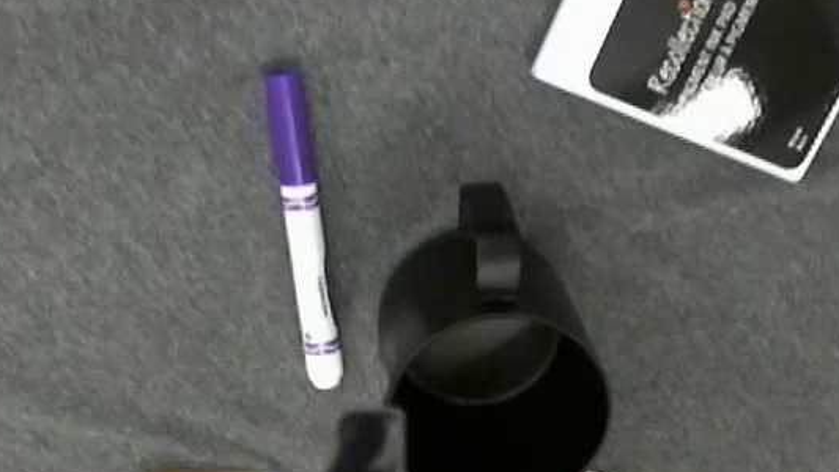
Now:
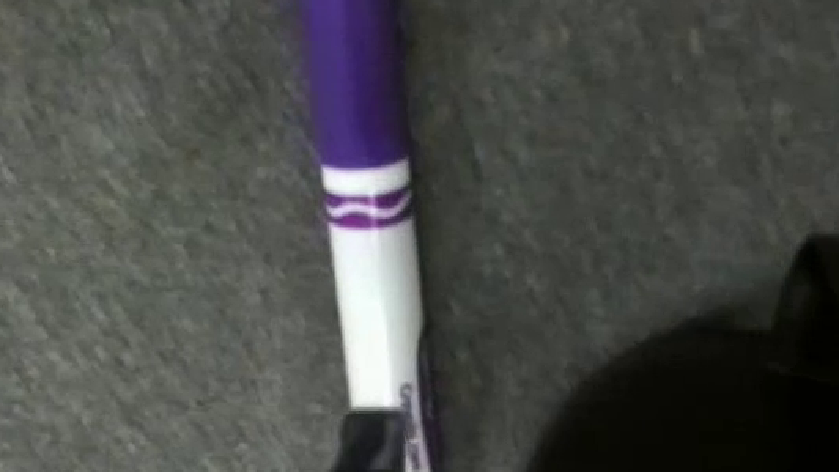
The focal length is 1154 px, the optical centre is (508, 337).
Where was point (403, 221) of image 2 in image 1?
[315, 208]
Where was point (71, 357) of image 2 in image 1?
[167, 277]
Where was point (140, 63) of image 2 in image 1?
[202, 148]
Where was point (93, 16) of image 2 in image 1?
[182, 130]
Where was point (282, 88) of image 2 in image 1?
[261, 156]
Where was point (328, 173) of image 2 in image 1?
[282, 189]
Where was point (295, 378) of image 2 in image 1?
[269, 281]
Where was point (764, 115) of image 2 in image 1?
[459, 157]
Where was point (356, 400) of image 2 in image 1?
[298, 287]
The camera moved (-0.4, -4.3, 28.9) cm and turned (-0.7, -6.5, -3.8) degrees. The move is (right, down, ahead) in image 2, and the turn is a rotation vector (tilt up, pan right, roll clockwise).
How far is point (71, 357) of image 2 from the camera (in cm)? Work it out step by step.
In image 1: (167, 277)
Lens distortion: small
With the camera's turn undone = (167, 277) rotated by (0.7, 6.5, 3.8) degrees = (310, 247)
Shift in x = 310 - 71 = 239 px
Pixels from centre = 310 - 508 = -198 px
Depth = (focal length * move right - pixels from centre * move ahead) / shift = (1154 * (-0.4) - (-198) * 28.9) / 239 = (-461.6 - (-5722.2)) / 239 = 5260.6 / 239 = 22.0 cm
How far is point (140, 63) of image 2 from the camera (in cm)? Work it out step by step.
In image 1: (202, 148)
Lens distortion: small
With the camera's turn undone = (202, 148) rotated by (0.7, 6.5, 3.8) degrees = (351, 123)
Shift in x = 351 - 140 = 211 px
Pixels from centre = 351 - 508 = -157 px
Depth = (focal length * move right - pixels from centre * move ahead) / shift = (1154 * (-0.4) - (-157) * 28.9) / 211 = (-461.6 - (-4537.3)) / 211 = 4075.7 / 211 = 19.3 cm
